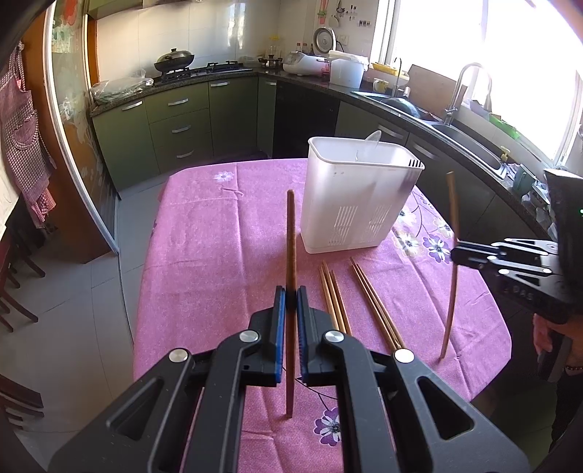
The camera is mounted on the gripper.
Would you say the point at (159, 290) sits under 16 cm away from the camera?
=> No
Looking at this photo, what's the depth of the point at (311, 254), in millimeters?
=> Around 332 mm.
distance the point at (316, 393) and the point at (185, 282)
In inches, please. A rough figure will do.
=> 9 in or so.
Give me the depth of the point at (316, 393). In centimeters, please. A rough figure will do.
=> Maybe 20 cm.
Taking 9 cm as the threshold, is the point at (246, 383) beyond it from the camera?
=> No
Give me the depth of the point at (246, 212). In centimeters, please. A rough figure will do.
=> Somewhere near 38 cm.
